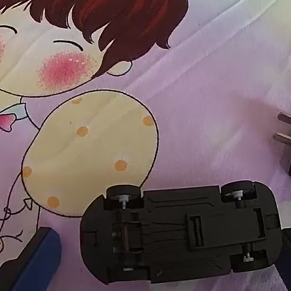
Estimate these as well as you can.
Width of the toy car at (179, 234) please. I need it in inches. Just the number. 1.3
